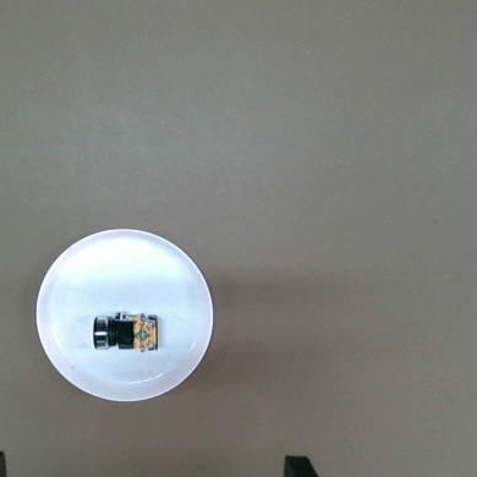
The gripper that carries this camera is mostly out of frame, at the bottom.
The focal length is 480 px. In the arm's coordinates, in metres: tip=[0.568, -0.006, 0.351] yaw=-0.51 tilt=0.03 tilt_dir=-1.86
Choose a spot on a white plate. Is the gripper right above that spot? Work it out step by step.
White plate: pixel (113, 272)
Spot straight below the gripper: (164, 303)
Error right in the picture ≈ -0.054 m
Error up in the picture ≈ 0.034 m
Picture right, in the arm's axes = (cos(yaw), sin(yaw)) = (cos(-0.51), sin(-0.51)) = (0.873, -0.488)
Picture up, in the arm's axes = (-sin(yaw), cos(yaw)) = (0.488, 0.873)
Move = error right · picture right + error up · picture up = -0.054 · (0.873, -0.488) + 0.034 · (0.488, 0.873) = (-0.031, 0.056) m
Goal = tip + move = (0.568, -0.006) + (-0.031, 0.056) = (0.537, 0.050) m
Distance to move = √((-0.031)² + 0.056²) = 0.064 m
Lined up (within 0.02 m)? 0.064 ≥ 0.02, so no
